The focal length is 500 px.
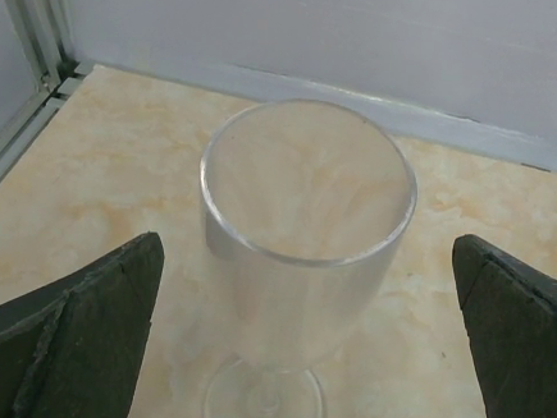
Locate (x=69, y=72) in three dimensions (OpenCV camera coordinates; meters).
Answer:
(-0.201, -0.132, 0.484)

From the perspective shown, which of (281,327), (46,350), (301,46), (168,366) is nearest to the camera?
(46,350)

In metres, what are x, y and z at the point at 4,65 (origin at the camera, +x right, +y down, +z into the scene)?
(-0.237, -0.124, 0.436)

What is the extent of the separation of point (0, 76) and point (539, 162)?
1.560 feet

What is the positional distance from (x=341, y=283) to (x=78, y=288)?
0.186 feet

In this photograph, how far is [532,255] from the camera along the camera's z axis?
1.191 feet

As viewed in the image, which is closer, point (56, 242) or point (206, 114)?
point (56, 242)

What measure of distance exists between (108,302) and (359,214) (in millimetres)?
73

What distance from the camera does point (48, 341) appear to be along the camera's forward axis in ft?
0.293

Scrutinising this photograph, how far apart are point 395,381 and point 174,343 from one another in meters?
0.134

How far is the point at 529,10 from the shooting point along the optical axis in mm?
351

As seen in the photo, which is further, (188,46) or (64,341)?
(188,46)

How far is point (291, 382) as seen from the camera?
0.298 metres

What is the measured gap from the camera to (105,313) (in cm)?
11.3

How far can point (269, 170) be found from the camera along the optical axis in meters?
0.147

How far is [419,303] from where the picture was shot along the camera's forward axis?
333 millimetres

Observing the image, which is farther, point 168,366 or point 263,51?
point 263,51

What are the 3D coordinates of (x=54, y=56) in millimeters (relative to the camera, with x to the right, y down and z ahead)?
(-208, -142, 466)

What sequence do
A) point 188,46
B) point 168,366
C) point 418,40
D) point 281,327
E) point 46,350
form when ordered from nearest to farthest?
point 46,350 < point 281,327 < point 168,366 < point 418,40 < point 188,46

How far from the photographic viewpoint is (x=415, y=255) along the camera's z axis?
356 mm

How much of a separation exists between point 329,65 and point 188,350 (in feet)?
0.874

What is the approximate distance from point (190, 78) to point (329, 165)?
1.144ft

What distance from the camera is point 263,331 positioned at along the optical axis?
141 millimetres
